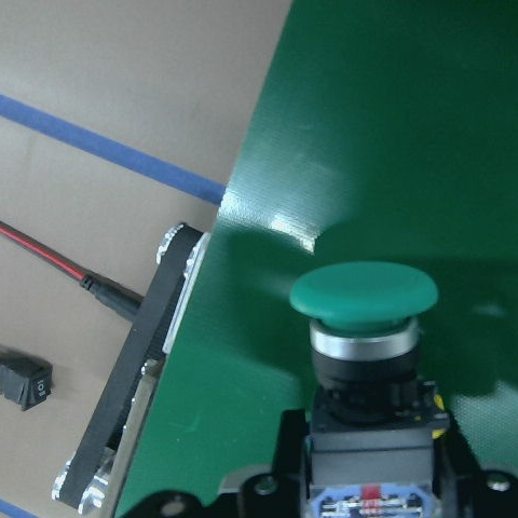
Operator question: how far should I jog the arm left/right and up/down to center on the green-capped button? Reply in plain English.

Correction is 0.002m to the left and 0.051m up.

